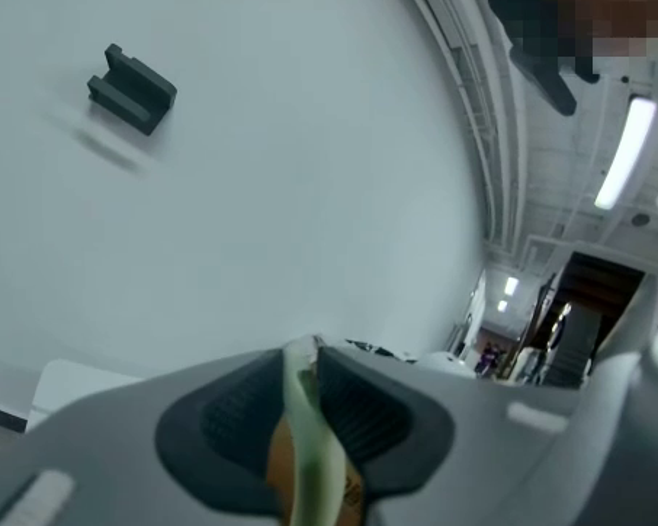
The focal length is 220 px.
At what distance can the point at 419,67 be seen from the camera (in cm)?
96.8

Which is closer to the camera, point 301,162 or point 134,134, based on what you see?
point 134,134

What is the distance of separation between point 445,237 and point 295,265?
1473mm

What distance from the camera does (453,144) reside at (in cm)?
150.8

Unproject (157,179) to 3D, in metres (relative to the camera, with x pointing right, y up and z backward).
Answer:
(-0.384, 0.187, -0.380)

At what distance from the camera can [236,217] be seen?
541 mm

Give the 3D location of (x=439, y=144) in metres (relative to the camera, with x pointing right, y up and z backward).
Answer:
(0.767, 0.775, -1.304)

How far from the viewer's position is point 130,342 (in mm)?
423

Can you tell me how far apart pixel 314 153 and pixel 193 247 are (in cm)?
46.9

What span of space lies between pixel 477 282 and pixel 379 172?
3.800 m

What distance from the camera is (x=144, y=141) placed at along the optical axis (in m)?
0.333

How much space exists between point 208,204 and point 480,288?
4823 mm

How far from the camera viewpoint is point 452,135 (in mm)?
1459

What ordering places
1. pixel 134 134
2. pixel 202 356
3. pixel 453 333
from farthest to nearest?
pixel 453 333
pixel 202 356
pixel 134 134

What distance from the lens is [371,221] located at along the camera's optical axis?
3.125 ft

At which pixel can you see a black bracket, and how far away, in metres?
(134,92), 0.263 metres

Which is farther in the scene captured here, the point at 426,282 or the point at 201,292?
the point at 426,282

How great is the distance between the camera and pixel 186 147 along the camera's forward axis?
401 mm
